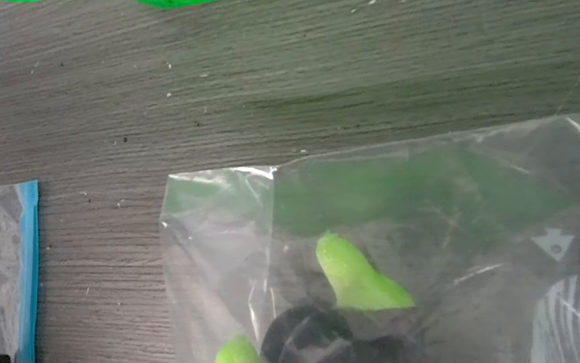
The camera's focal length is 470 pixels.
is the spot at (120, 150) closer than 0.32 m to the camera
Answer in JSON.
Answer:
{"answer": true}
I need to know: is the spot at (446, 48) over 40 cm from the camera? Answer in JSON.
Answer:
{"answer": false}
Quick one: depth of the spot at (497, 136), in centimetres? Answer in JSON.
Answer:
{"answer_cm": 18.4}
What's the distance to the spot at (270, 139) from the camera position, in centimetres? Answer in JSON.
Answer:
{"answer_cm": 21.3}
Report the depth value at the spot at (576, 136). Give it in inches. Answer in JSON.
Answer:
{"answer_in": 7.0}
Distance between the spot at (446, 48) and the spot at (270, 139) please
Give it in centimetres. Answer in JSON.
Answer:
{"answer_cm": 7.9}
